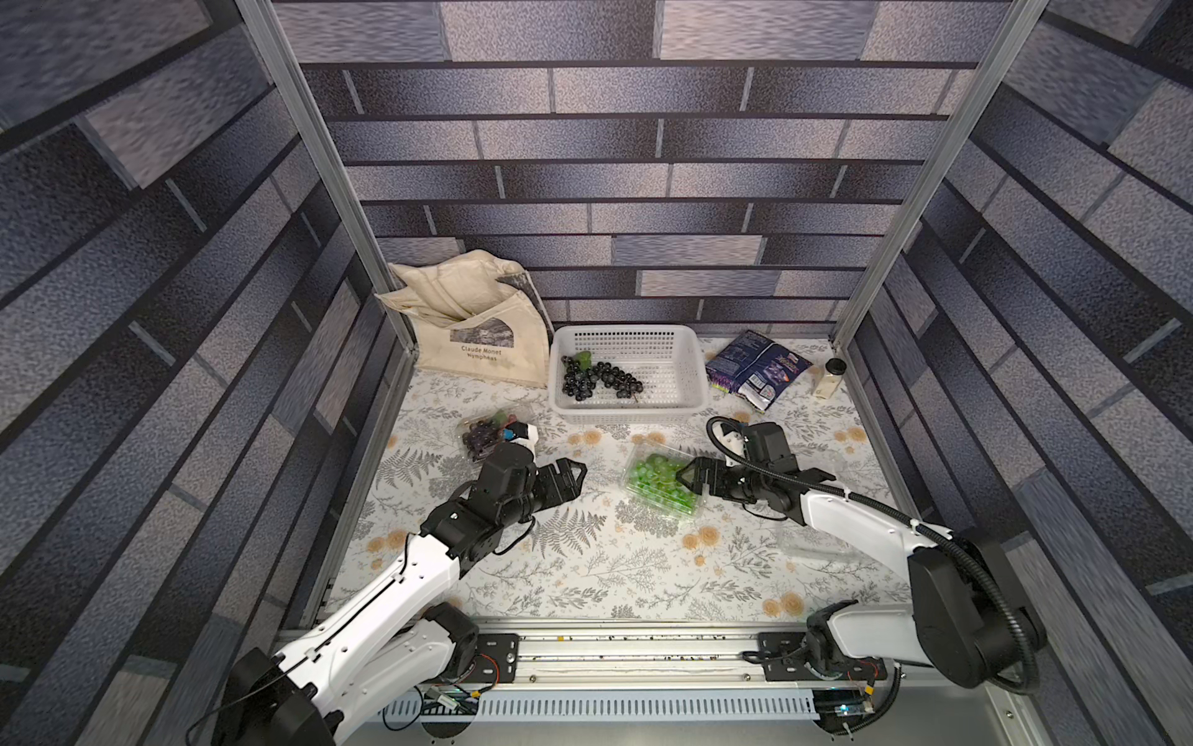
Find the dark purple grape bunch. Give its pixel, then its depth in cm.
(482, 435), 96.0 cm
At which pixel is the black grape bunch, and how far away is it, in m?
(580, 374), 1.047 m
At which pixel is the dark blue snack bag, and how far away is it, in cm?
(763, 372), 110.7 cm
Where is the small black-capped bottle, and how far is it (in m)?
(834, 369), 1.043 m
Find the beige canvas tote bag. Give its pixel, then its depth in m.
(496, 329), 1.083 m
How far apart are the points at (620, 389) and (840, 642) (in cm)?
64.3
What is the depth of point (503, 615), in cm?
80.4
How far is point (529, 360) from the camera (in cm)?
111.2
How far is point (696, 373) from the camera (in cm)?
103.3
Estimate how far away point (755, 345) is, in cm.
115.7
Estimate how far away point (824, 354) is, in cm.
120.5
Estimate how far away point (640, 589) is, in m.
0.830
